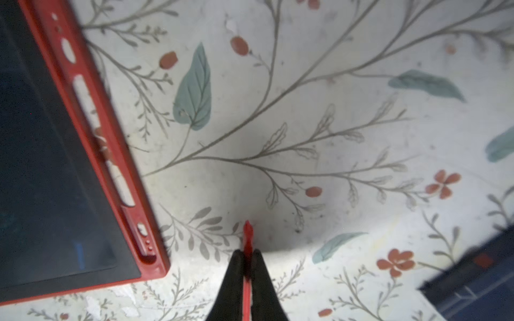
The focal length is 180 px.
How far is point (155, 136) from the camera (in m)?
0.086
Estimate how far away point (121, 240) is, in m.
0.097
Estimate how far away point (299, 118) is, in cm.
8.2
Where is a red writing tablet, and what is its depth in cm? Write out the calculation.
Position in the image: (42, 167)
Endpoints: (85, 42), (85, 290)
Size in pixels = 290 − 42 = 248 px
Real size ≈ 12.7 cm
Distance from the camera = focal length × real size / size in pixels = 180 × 12.7 / 248 = 9.2 cm
